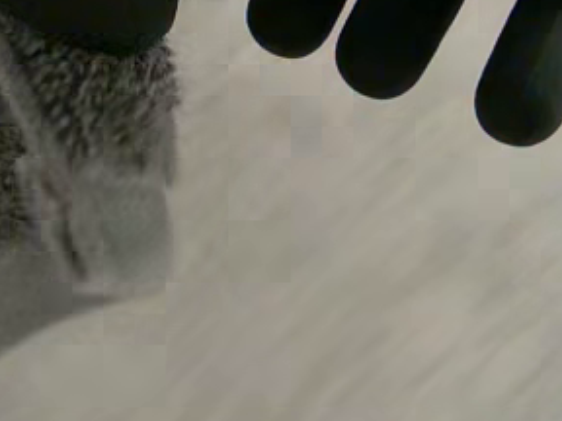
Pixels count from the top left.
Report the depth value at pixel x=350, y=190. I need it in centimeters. 55.0 cm
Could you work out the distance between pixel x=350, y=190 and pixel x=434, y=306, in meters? 0.103 m
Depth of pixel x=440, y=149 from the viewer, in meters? 0.562 m
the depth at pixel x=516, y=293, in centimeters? 57.2 cm
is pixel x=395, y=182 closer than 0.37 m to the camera No
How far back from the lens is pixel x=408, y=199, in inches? 22.0 in
